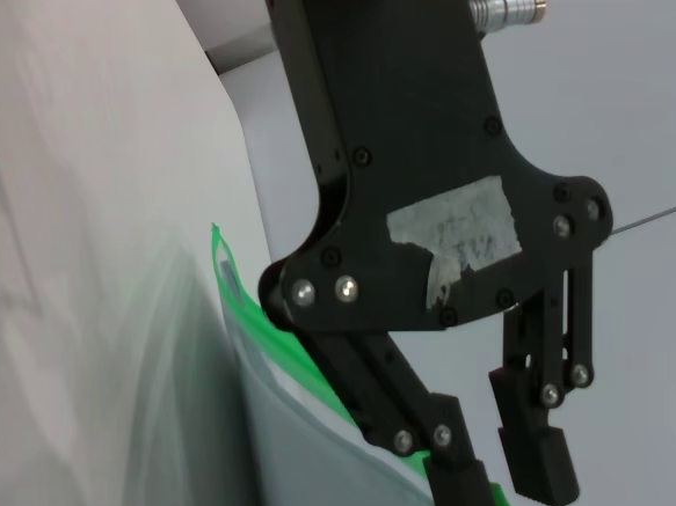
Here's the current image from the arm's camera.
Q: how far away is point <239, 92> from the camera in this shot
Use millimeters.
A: The camera is 772 millimeters from point <239, 92>.
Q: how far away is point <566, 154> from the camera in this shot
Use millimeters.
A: The camera is 603 millimeters from point <566, 154>.
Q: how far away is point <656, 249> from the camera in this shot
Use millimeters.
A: The camera is 541 millimeters from point <656, 249>.
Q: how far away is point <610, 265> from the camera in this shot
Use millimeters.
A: The camera is 547 millimeters from point <610, 265>.
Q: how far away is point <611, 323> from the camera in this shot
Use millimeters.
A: The camera is 527 millimeters from point <611, 323>.
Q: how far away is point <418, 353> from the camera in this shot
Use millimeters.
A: The camera is 574 millimeters from point <418, 353>.
